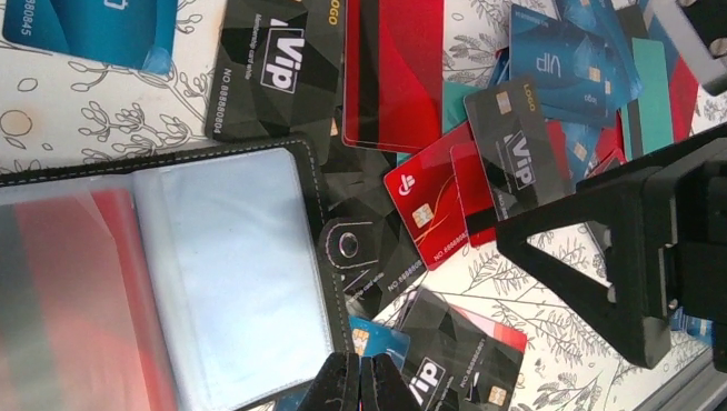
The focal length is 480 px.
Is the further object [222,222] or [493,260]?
[493,260]

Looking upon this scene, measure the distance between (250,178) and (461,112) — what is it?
0.121m

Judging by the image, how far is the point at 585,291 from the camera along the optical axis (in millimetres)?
187

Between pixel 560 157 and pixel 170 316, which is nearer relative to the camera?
pixel 170 316

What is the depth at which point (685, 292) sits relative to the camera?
0.155m

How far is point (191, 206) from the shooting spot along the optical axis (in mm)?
176

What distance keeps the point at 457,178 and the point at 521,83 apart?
72 mm

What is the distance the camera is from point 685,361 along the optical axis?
13.97 inches

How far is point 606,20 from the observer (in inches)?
12.57

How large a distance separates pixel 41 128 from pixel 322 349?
133 mm

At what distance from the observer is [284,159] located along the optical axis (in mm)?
196

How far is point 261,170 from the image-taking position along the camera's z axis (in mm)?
191

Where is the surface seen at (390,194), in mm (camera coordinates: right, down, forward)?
(13, -5, 229)

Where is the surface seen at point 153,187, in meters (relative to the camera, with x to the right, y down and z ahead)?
(-0.075, -0.007, 0.170)

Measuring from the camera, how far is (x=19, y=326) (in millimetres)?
138

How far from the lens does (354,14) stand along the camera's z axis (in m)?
0.223

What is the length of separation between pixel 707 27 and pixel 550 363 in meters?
0.197

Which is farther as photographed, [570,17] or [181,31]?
[570,17]

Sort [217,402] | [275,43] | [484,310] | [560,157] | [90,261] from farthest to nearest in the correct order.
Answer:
[560,157] > [484,310] > [275,43] > [217,402] > [90,261]

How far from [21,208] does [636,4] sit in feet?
1.259

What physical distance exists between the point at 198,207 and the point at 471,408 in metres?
0.172

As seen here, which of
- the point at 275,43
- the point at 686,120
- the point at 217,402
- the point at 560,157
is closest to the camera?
the point at 217,402

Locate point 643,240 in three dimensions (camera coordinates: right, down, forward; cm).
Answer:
(8.8, 1.1, 15.3)
